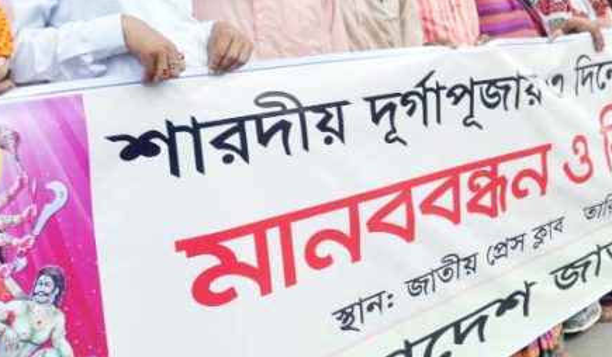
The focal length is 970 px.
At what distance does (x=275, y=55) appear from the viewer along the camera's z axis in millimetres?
2920

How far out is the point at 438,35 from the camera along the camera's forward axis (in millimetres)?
3622

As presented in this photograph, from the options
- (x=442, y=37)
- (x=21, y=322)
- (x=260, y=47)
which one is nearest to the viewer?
(x=21, y=322)

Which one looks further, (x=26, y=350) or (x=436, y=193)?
(x=436, y=193)

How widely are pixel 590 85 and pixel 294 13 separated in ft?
4.76

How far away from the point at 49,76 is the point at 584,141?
7.06 feet

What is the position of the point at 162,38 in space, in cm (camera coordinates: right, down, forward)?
(-33, -33, 233)

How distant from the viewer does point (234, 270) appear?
2.51 meters

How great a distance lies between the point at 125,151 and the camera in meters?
2.33

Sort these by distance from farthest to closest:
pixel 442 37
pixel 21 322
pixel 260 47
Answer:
pixel 442 37 > pixel 260 47 > pixel 21 322

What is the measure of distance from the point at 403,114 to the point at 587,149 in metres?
1.13

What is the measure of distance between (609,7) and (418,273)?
2515 mm

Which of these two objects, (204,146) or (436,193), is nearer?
(204,146)

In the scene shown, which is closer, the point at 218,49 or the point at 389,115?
the point at 218,49

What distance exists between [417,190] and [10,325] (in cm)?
129

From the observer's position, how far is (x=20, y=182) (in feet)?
7.11

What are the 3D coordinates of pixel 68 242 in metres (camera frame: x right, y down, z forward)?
(-0.51, 0.14, 2.23)

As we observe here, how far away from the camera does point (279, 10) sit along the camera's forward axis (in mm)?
2944

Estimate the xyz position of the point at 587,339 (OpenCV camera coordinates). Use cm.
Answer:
(116, 67, 397)

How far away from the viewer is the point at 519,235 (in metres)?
3.40

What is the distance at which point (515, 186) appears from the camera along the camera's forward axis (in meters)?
3.39

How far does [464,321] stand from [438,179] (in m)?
0.48

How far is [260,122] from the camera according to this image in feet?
8.41
